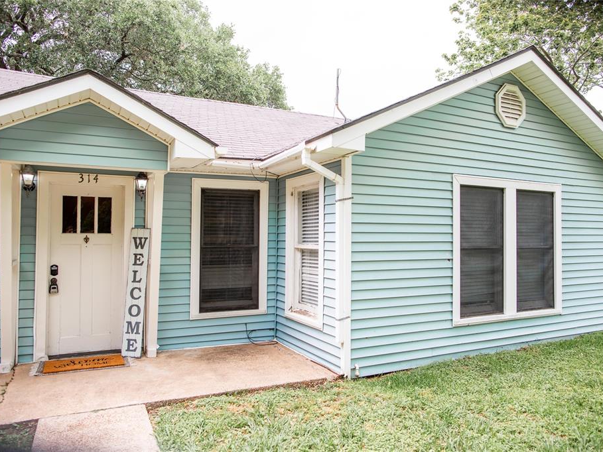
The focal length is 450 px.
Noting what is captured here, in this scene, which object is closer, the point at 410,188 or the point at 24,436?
the point at 24,436

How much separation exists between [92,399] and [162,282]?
1743 millimetres

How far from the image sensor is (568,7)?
11512 millimetres

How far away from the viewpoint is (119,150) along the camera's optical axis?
424cm

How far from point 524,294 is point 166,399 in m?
4.64

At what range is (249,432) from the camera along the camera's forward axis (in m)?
3.33

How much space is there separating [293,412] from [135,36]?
55.3 feet

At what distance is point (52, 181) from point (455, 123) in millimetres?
4715

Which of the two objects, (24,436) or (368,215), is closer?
(24,436)

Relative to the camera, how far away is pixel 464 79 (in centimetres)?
513

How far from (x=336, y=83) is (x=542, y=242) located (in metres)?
3.61

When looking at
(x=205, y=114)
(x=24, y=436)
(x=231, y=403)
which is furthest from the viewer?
(x=205, y=114)

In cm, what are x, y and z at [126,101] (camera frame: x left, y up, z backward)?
(160, 114, -412)

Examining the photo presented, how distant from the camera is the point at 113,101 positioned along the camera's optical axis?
13.4 ft

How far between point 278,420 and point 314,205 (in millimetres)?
2574

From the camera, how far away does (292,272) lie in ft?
18.4

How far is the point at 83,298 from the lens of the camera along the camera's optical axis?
17.4ft

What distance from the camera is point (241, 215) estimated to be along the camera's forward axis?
5.84m

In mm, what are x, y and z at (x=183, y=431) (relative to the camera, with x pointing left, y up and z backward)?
(864, -1505, -3298)

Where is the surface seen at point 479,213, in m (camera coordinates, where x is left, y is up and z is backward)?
(-2.23, 0.16, -5.56)

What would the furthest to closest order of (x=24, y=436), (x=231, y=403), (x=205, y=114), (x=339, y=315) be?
(x=205, y=114)
(x=339, y=315)
(x=231, y=403)
(x=24, y=436)

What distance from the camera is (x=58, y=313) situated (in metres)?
5.17

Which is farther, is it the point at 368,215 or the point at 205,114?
the point at 205,114
